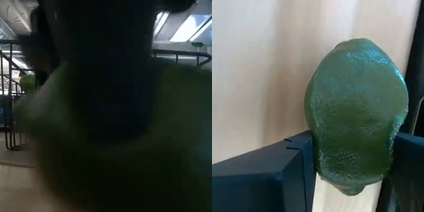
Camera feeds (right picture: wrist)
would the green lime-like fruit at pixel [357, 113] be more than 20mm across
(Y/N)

Y

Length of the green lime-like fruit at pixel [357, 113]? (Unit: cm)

roughly 7.3cm

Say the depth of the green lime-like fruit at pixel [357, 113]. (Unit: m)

roughly 0.087m

